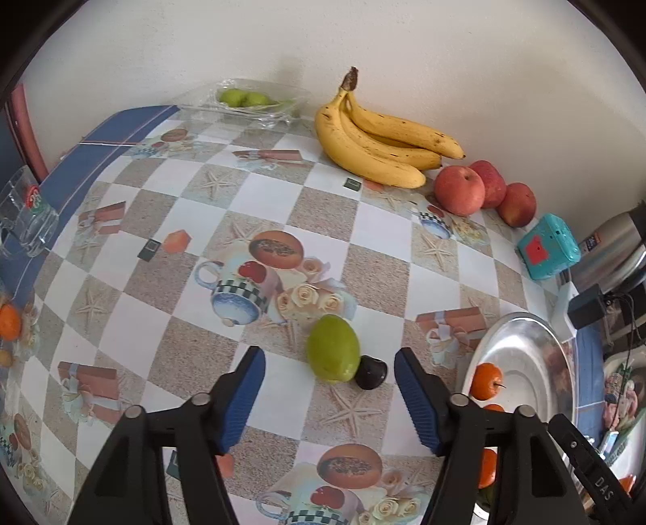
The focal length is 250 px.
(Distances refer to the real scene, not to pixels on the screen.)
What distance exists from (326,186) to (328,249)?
90mm

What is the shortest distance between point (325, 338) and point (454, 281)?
17.2 centimetres

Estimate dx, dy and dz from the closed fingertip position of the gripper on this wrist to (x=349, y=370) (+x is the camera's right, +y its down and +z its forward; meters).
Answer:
(0.015, 0.024, 0.034)

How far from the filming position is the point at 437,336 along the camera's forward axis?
22.1 centimetres

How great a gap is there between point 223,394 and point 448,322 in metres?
0.224

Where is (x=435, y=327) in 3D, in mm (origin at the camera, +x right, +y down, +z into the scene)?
(105, 42, 224)

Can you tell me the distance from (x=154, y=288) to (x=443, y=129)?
46.9cm

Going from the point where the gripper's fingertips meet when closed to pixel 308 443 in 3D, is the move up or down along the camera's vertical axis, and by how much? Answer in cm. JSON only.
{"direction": "down", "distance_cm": 8.7}

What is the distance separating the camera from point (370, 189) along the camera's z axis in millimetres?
296

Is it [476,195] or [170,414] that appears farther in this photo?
[476,195]

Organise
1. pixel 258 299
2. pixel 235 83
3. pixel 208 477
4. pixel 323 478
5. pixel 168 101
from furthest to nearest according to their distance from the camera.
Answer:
pixel 168 101
pixel 235 83
pixel 258 299
pixel 323 478
pixel 208 477

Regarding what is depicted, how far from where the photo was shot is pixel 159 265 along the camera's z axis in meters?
0.201

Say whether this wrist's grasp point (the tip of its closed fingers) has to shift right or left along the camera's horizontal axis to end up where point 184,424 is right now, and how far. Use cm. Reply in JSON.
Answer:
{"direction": "left", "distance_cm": 4.2}

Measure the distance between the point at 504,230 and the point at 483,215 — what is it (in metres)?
0.049

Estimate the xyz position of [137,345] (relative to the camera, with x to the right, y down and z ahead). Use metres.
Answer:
(-0.165, 0.053, 0.165)

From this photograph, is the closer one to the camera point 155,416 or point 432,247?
point 155,416

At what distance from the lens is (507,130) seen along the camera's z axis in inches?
11.07

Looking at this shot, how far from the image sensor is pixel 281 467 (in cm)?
14.8

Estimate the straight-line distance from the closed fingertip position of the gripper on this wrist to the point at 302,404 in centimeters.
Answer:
7.6

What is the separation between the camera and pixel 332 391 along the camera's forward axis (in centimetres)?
18.5

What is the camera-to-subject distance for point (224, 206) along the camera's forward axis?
0.798 feet

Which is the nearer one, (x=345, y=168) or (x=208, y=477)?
(x=208, y=477)

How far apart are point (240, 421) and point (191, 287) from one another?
6.44 inches

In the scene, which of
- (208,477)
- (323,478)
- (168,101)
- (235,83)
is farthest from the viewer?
(168,101)

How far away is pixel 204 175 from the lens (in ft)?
0.840

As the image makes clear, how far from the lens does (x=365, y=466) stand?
0.159 meters

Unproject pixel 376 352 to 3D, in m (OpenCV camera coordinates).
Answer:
(0.042, 0.058, 0.205)
